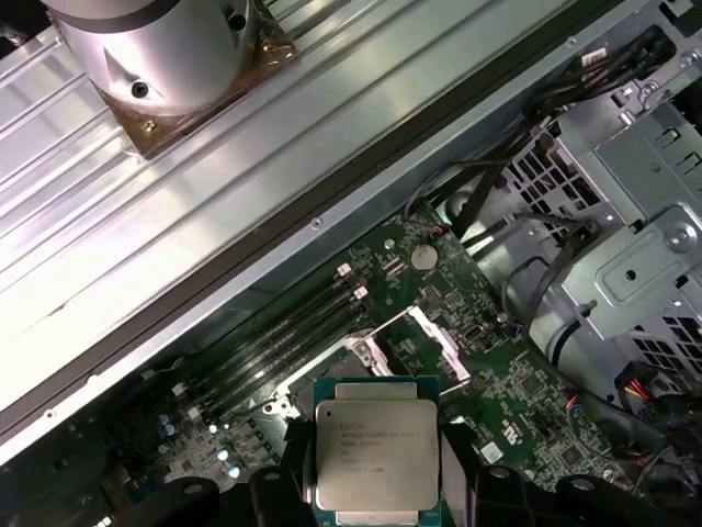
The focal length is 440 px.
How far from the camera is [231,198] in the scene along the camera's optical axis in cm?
36.4

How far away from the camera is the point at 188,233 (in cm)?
36.2

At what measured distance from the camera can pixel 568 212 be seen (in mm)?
296

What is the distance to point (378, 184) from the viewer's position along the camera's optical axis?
18.6cm

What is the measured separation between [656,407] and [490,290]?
126mm

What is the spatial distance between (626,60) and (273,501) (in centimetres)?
26.1

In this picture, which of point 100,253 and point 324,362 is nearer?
point 324,362

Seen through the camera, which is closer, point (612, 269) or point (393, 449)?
point (393, 449)

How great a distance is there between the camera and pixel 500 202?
352 mm

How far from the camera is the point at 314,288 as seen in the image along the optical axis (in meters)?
0.328

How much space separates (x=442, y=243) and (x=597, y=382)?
16.1 centimetres

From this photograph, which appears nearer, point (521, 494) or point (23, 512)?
point (521, 494)

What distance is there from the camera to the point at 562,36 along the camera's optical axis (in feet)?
0.623

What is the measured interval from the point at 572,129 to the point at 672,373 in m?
0.189

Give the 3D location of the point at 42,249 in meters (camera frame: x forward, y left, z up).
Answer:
(0.364, 0.262, 0.017)

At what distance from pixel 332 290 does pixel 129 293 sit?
17.3 cm

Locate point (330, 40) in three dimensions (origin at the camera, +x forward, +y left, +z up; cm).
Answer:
(37.4, 1.8, 19.9)

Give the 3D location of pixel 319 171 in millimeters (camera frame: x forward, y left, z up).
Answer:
(364, 26, 82)

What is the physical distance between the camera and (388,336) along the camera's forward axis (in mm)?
327

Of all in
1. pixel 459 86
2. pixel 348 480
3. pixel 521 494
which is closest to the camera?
pixel 521 494

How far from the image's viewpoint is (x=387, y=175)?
0.611 feet

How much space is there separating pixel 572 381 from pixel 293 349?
20.5 centimetres

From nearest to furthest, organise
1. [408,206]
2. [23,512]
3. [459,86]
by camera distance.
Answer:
1. [459,86]
2. [23,512]
3. [408,206]
